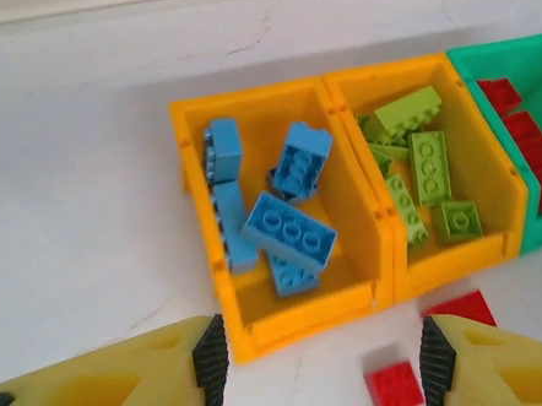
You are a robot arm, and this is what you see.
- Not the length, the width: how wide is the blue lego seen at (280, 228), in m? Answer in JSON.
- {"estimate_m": 0.036}
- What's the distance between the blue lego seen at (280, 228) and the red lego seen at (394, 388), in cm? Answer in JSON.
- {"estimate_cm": 13.8}
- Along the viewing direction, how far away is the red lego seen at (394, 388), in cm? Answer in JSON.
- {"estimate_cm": 33.8}
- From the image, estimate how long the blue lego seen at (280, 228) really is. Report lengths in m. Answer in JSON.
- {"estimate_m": 0.064}
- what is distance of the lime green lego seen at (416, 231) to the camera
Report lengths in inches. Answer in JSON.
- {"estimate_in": 15.8}
